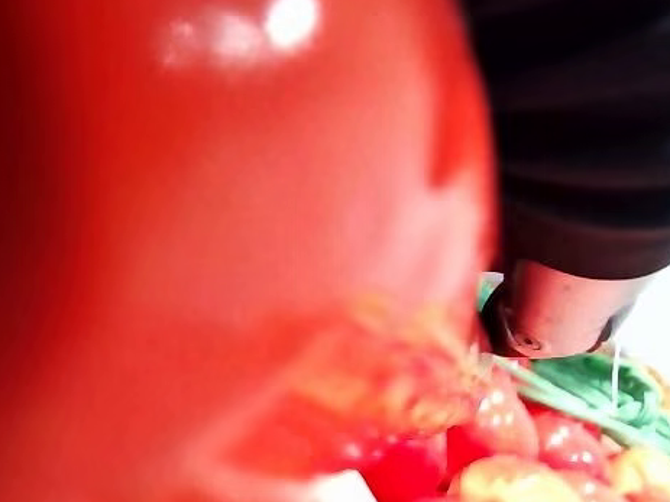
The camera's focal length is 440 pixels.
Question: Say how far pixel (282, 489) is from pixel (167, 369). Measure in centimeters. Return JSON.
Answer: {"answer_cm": 3.8}

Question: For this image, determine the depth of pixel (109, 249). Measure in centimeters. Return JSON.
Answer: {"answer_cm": 5.4}

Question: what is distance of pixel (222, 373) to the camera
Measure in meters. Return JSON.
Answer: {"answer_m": 0.067}

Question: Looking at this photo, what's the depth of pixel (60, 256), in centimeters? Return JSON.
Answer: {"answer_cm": 5.2}

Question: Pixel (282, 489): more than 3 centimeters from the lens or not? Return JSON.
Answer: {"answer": true}

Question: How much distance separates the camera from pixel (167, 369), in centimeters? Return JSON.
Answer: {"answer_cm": 6.1}

